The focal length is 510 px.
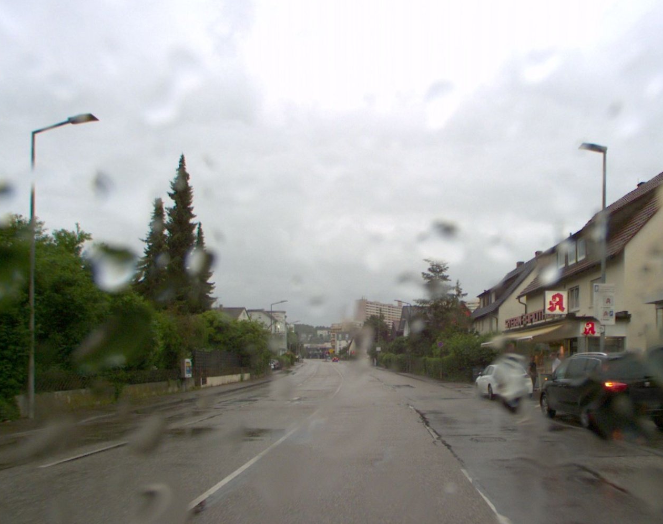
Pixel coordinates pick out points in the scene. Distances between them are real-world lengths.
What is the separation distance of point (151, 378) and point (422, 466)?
20308mm

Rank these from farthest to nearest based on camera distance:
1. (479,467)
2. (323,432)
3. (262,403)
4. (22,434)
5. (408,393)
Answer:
(408,393) > (262,403) > (22,434) > (323,432) > (479,467)

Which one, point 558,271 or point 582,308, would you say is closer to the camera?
point 582,308

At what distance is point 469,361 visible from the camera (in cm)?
3684

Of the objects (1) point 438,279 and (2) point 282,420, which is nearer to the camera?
(2) point 282,420

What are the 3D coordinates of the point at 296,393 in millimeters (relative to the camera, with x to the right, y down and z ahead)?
(-1797, 6890, 26534)

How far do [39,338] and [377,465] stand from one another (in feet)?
48.0

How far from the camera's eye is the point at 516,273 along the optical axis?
45.5 m

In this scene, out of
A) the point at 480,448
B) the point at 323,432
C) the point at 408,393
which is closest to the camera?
the point at 480,448

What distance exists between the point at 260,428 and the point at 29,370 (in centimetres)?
765

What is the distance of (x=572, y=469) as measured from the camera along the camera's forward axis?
655 cm

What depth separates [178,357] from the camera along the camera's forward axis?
29.3 metres

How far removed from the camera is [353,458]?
7.90 meters

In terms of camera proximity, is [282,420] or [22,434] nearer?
[22,434]

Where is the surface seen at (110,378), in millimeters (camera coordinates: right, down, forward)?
(-8705, 4632, 20537)

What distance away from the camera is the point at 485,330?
46.2 metres

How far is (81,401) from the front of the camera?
18332mm

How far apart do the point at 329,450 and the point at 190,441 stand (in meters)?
3.20

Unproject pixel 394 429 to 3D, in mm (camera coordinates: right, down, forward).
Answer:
(1496, 3851, 11385)

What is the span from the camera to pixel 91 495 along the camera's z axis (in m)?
5.91

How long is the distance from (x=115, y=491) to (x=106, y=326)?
16249 millimetres

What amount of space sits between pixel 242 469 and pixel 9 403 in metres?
11.1

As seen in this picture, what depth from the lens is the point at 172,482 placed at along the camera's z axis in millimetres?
6527
